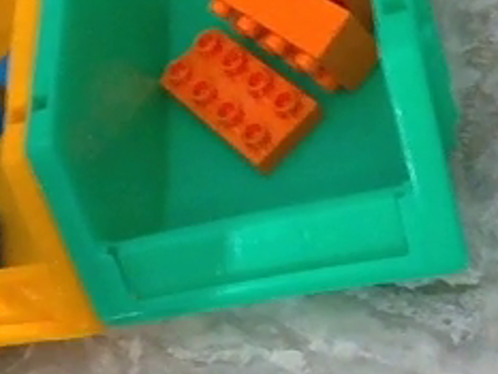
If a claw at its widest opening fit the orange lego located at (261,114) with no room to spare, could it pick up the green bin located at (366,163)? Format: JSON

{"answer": "no"}

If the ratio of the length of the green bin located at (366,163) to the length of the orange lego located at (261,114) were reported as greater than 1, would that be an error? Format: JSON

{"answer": "no"}

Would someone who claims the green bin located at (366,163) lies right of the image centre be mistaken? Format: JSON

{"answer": "no"}

